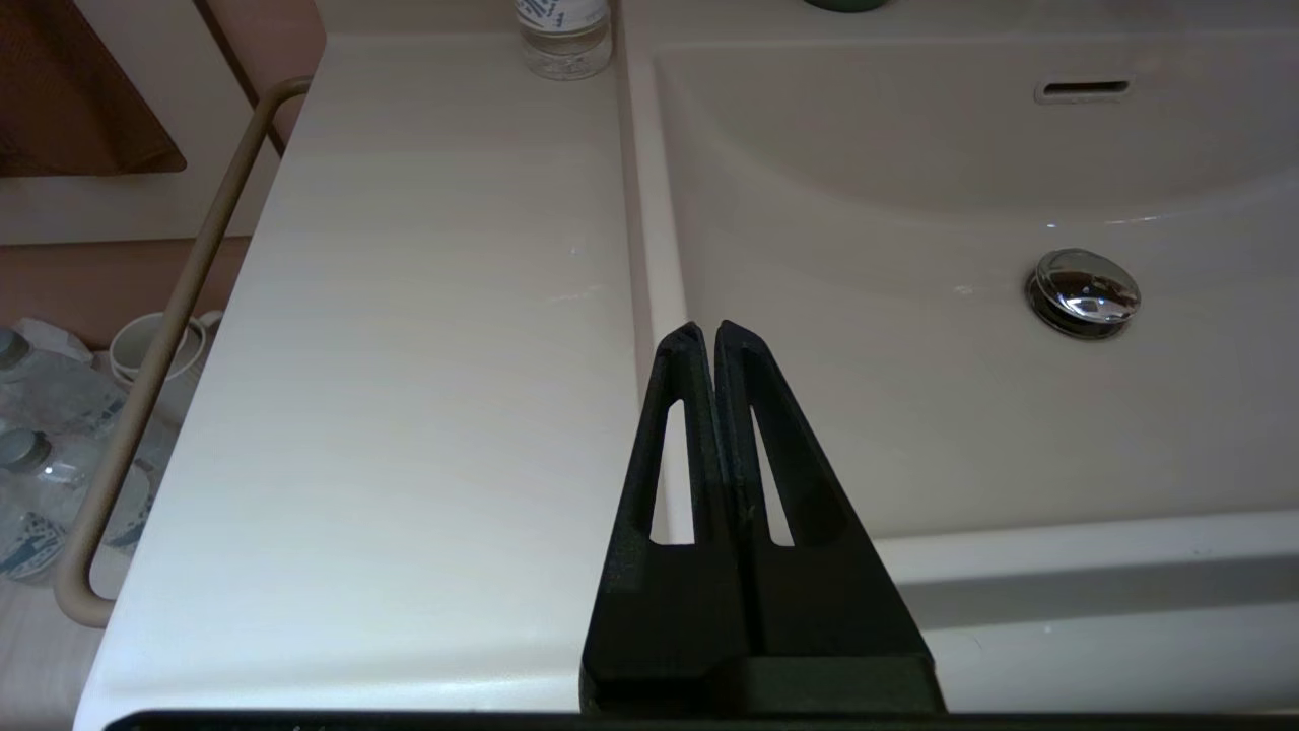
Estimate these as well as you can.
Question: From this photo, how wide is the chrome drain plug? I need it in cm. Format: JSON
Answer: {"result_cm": 7.0}

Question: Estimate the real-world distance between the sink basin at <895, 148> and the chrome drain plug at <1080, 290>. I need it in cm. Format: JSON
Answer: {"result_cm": 16.3}

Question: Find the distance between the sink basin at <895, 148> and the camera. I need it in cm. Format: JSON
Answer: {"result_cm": 46.7}

